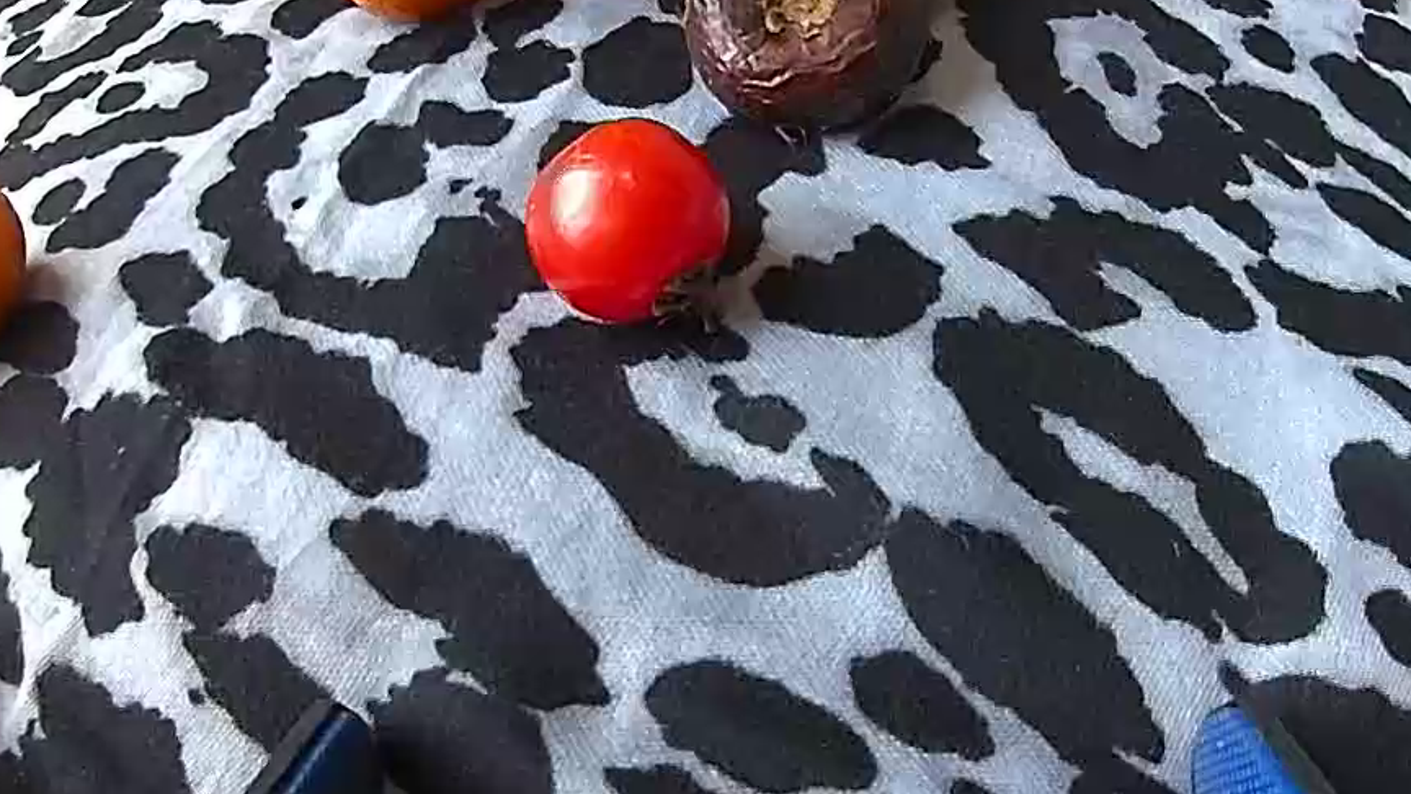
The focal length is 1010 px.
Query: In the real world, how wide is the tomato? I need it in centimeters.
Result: 2.8 cm
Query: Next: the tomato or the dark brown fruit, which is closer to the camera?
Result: the tomato
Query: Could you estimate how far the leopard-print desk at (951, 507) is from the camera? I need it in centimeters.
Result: 12.5 cm
